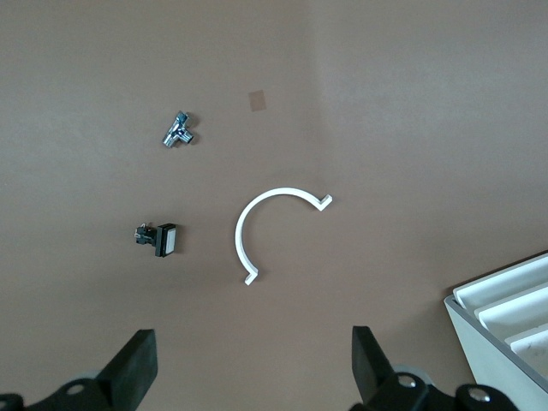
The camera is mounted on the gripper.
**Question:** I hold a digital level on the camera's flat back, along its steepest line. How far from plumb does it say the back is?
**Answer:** ~82°

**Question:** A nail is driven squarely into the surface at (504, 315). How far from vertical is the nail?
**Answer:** ~10°

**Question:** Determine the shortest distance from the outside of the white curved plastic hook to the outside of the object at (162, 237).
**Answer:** ~0.098 m

